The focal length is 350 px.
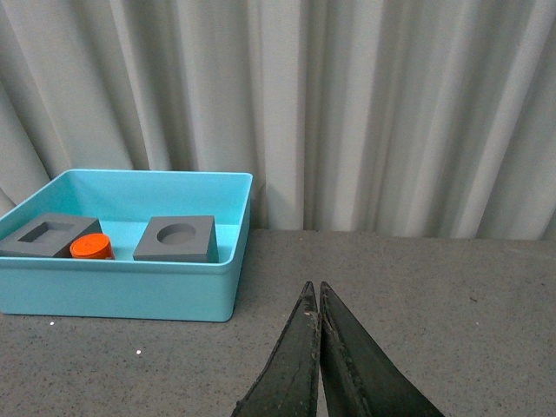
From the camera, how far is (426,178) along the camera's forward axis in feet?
1.849

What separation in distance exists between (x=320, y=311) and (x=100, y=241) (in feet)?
1.403

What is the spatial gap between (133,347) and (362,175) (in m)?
0.410

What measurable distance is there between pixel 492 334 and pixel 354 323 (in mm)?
434

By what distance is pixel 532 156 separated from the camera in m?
0.543

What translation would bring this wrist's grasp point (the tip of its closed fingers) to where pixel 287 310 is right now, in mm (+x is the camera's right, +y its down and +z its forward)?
(4, 104, 349)

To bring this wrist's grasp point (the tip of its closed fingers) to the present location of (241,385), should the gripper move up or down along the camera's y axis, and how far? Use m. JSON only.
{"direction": "down", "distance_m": 0.157}

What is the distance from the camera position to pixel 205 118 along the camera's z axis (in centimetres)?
53.8

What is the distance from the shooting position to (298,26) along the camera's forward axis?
0.448 m

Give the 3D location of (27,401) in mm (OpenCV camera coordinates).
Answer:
(-250, 188, 341)

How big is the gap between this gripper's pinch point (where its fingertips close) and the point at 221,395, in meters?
0.305

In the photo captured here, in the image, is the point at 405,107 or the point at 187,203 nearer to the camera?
the point at 405,107

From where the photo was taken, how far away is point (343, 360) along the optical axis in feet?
0.225

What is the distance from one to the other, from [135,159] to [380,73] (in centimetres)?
42.1

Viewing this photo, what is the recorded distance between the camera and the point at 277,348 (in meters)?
0.072

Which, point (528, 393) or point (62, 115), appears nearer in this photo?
point (528, 393)

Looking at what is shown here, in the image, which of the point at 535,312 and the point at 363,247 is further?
the point at 363,247

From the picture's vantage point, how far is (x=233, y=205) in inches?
23.72

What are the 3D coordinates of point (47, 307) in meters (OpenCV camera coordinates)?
(-0.287, 0.117, 0.425)

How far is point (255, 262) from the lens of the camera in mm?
533

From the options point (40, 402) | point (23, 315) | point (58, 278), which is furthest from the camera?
point (23, 315)

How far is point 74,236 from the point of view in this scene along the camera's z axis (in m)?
0.447

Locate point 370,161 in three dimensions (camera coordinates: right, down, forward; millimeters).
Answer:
(150, -84, 563)

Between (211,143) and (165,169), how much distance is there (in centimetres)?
9.6

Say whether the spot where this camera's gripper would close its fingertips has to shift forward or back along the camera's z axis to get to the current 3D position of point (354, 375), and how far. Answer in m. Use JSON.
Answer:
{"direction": "back", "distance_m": 0.035}

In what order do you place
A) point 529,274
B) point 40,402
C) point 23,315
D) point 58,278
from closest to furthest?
point 40,402 → point 58,278 → point 23,315 → point 529,274

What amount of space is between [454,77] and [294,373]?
0.530 meters
